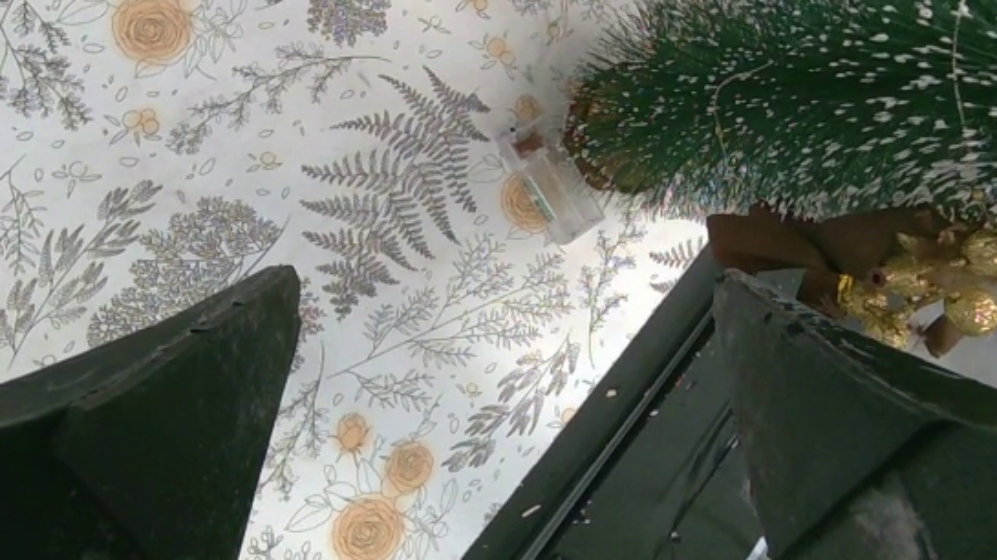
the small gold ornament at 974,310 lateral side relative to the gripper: right
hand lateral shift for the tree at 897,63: 9 centimetres to the right
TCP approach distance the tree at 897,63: 5 centimetres
